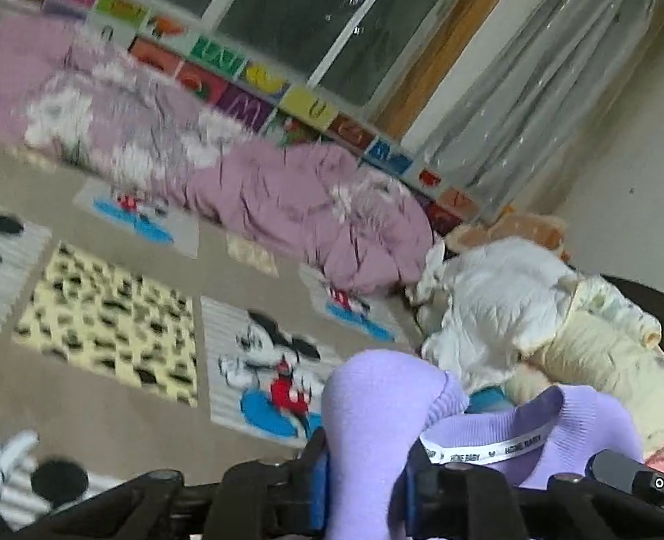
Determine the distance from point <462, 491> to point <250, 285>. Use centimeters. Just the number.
101.3
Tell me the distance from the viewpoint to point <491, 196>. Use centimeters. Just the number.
189.0
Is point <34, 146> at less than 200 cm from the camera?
yep
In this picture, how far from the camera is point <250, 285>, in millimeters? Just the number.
1085
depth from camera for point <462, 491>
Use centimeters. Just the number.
9.2
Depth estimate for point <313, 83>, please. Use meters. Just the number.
1.590
